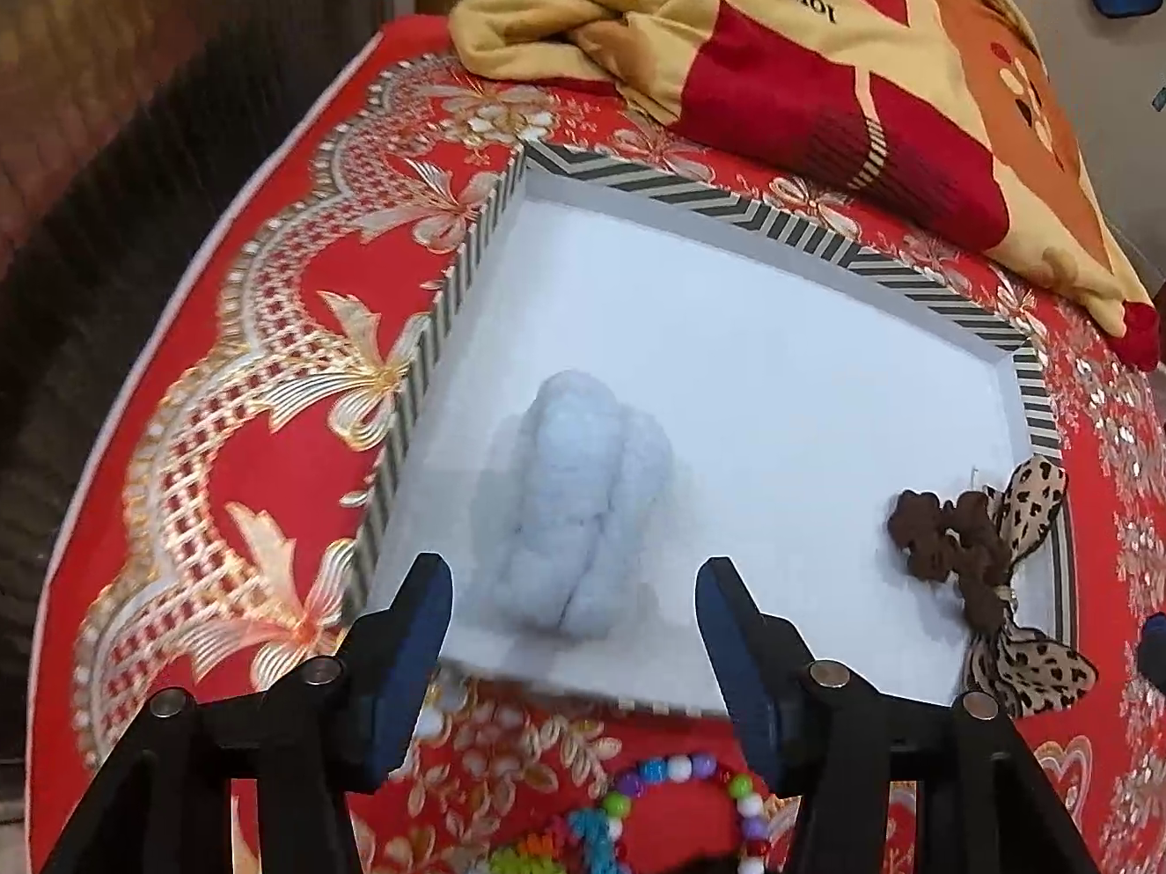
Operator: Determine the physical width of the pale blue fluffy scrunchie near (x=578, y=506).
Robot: around 0.04 m
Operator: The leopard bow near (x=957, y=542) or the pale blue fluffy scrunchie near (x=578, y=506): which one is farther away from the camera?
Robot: the leopard bow
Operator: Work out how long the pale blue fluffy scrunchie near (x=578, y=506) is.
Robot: around 0.08 m
